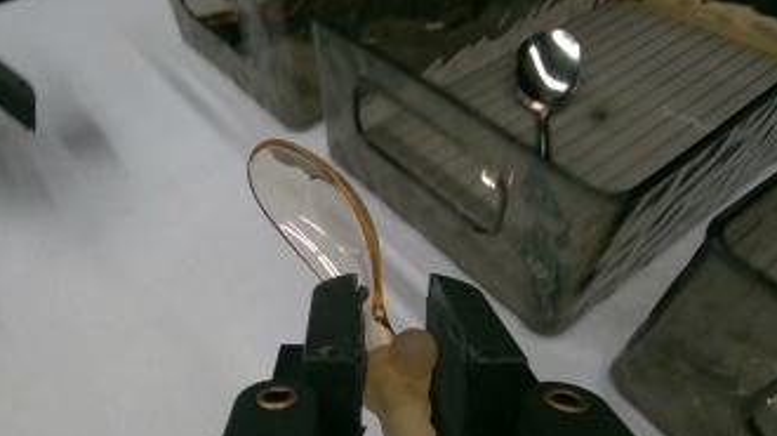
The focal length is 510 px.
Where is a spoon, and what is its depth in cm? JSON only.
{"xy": [547, 60], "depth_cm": 26.8}
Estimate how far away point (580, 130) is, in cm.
26.7
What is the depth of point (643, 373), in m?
0.16
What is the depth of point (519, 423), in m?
0.07
